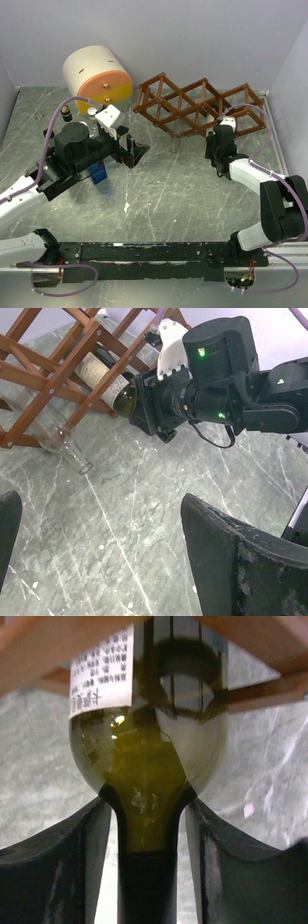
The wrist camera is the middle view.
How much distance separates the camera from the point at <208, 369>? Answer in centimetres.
Approximately 32.6 cm.
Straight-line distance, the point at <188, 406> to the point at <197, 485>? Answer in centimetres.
About 20.5 cm apart.
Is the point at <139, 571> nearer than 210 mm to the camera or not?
no
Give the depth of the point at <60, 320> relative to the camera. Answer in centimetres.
It's 69.9 cm away.
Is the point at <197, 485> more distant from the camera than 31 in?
no
